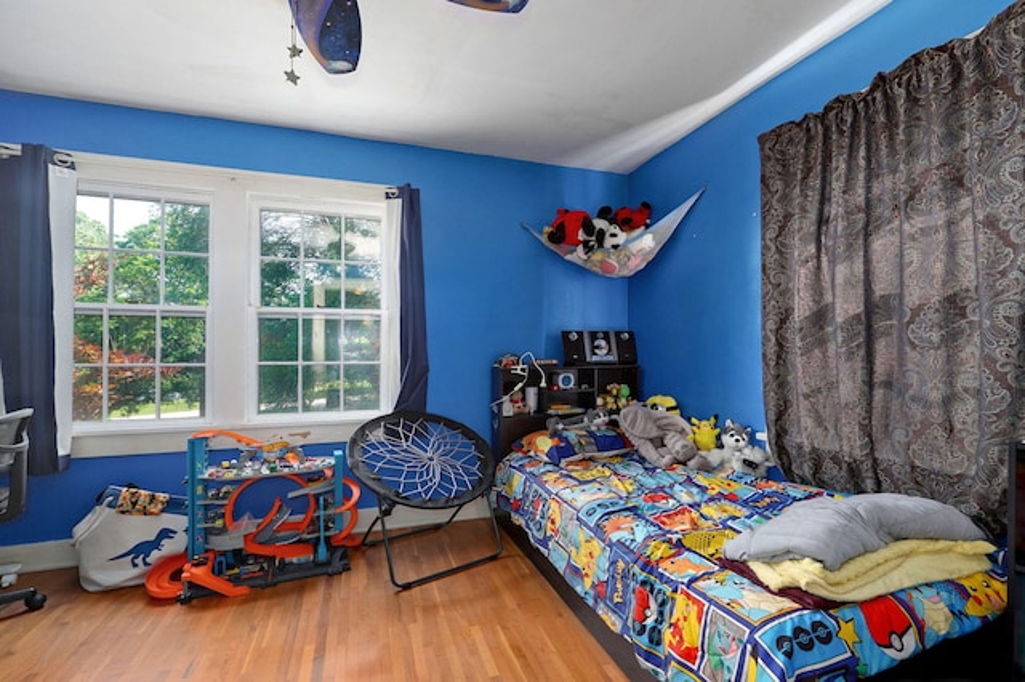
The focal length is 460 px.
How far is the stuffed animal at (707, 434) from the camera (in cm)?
281.4
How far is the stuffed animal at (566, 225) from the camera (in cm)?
337.9
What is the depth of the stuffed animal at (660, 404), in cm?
322.5
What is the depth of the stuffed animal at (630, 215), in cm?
342.9
